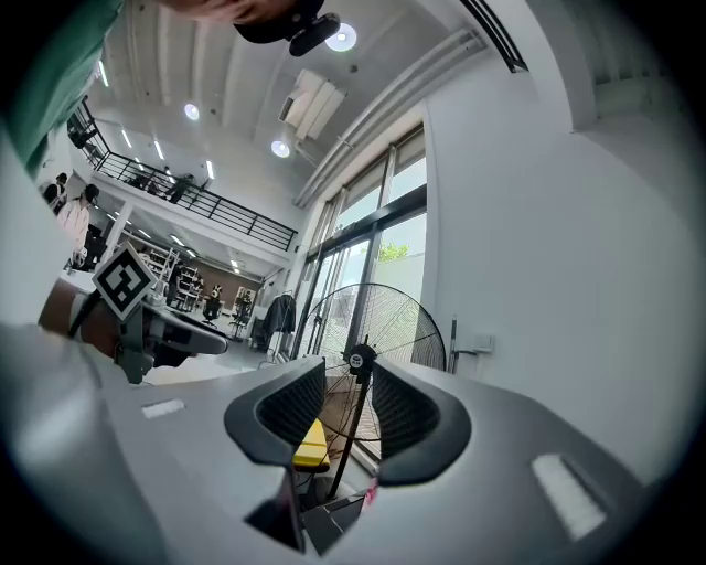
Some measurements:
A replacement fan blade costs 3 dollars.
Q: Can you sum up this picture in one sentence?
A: A fisheye view past a gripper's dark jaws shows a bright, high-ceilinged workspace with a large black fan near tall windows.
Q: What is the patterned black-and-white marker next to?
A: A person's arm
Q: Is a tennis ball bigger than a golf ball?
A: Yes, a tennis ball is bigger than a golf ball.
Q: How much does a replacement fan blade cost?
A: 3 dollars
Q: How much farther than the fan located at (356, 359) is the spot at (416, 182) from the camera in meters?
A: 1.04
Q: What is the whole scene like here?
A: It is a bright indoor space with white walls, a high ceiling and a railed upper level. A gripper fills the foreground, with a fan and tall windows beyond it. On the left there is a black-and-white patterned marker, and people and shelves can be seen further back.
